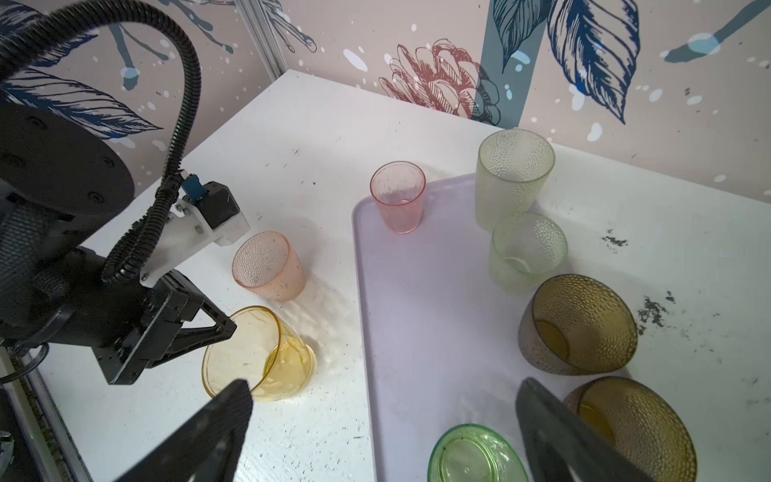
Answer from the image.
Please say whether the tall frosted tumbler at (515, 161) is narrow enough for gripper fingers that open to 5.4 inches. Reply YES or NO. YES
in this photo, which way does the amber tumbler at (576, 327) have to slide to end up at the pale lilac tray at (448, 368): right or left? left
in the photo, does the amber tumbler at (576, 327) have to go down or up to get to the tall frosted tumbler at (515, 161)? up
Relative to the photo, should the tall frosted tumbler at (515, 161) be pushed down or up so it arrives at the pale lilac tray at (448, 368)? down
